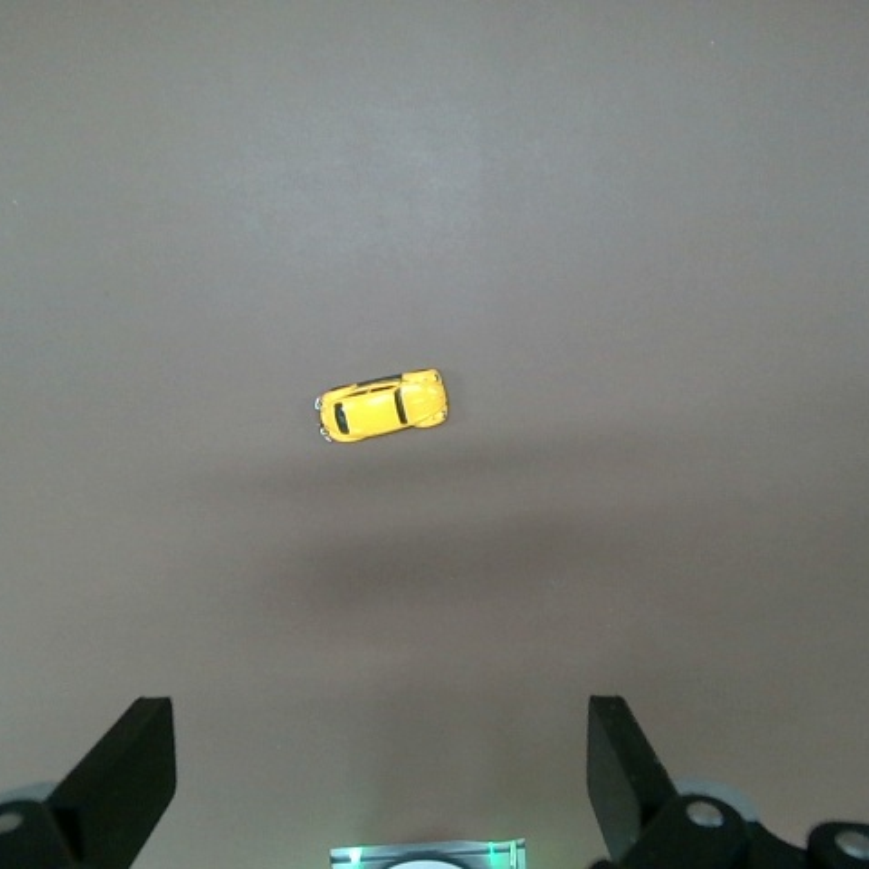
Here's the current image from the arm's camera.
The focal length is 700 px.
how far forward along the tool axis is the yellow beetle car relative to the finger tips
Report lengths in cm. Round it. Number only.
41
What's the gripper-frame vertical offset between the gripper's line and the yellow beetle car (cm)? Round it. Number only. Positive means down.
-6
